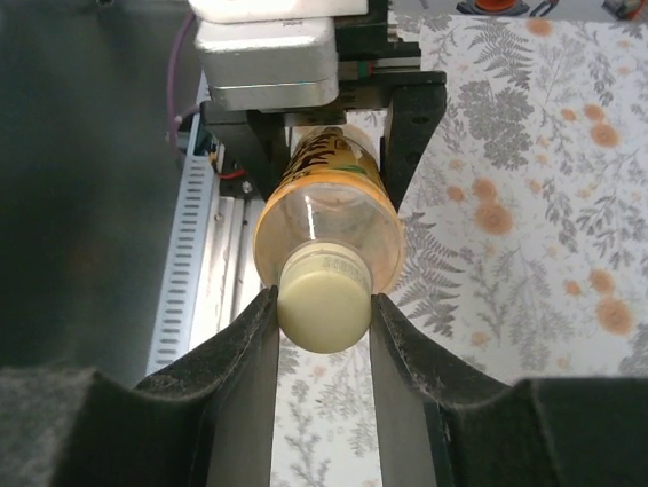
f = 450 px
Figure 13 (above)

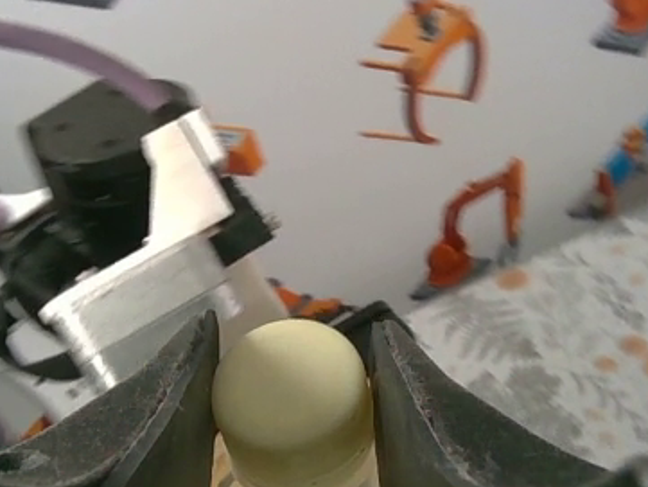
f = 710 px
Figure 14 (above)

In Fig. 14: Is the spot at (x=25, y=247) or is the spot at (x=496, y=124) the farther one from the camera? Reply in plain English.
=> Measured from the camera, the farther of the spot at (x=25, y=247) and the spot at (x=496, y=124) is the spot at (x=496, y=124).
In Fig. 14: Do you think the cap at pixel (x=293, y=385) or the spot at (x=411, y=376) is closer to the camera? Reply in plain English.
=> Between the cap at pixel (x=293, y=385) and the spot at (x=411, y=376), the one more in the foreground is the spot at (x=411, y=376).
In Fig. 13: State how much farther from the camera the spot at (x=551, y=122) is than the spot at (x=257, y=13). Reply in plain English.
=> Relative to the camera, the spot at (x=551, y=122) is deeper than the spot at (x=257, y=13) by 48.7 centimetres.
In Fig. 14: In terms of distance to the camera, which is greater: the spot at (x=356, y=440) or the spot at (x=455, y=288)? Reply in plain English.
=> Between the spot at (x=356, y=440) and the spot at (x=455, y=288), the more distant from the lens is the spot at (x=455, y=288).
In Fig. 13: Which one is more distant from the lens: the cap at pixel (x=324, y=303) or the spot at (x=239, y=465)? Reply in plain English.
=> Between the cap at pixel (x=324, y=303) and the spot at (x=239, y=465), the more distant from the lens is the cap at pixel (x=324, y=303).
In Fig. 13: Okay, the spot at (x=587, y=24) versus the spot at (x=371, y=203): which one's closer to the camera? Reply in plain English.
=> For the spot at (x=587, y=24) versus the spot at (x=371, y=203), closer to the camera is the spot at (x=371, y=203).
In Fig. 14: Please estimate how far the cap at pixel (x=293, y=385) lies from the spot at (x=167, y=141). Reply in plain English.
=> From the cap at pixel (x=293, y=385) to the spot at (x=167, y=141) it is 7.9 centimetres.
